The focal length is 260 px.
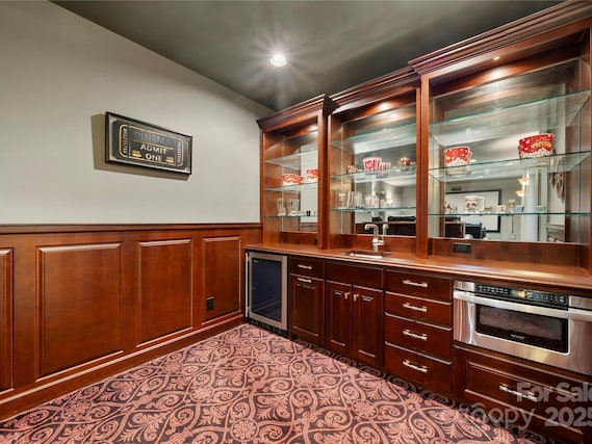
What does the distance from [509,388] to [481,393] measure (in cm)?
16

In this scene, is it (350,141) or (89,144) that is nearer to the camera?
(89,144)

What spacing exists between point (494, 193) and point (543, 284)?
35.0 inches

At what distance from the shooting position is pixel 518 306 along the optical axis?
1.51m

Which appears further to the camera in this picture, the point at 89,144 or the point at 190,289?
the point at 190,289

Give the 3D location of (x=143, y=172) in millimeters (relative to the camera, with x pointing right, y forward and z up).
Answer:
(-1396, 2294, 455)

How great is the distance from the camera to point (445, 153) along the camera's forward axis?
222cm

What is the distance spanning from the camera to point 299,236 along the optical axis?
335cm

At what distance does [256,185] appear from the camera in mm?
3322

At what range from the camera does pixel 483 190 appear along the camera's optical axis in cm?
214

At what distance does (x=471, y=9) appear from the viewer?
6.17 ft

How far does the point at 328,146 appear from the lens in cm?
279

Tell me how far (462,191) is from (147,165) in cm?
278

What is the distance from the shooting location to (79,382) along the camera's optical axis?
1.88 m

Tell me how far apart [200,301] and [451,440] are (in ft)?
7.42

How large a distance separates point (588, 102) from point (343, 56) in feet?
5.90

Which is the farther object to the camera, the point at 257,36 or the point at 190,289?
the point at 190,289

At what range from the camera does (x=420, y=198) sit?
7.08 feet

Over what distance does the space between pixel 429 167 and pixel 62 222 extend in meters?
2.88

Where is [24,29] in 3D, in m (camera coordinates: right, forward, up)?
(-1.84, 1.69, 1.31)

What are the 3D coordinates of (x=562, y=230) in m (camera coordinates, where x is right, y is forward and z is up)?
(1.90, 1.87, -0.06)
